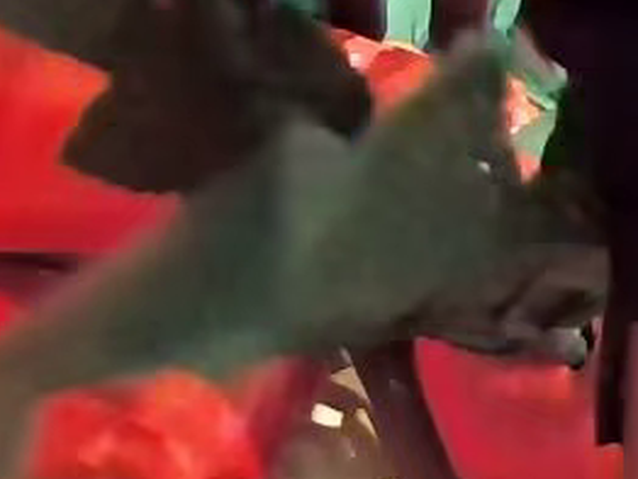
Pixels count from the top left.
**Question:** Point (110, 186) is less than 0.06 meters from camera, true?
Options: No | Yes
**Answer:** No

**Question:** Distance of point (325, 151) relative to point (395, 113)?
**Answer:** 10 millimeters

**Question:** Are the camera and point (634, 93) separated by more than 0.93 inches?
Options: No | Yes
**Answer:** Yes

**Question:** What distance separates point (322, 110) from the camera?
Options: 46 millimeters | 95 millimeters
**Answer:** 95 millimeters

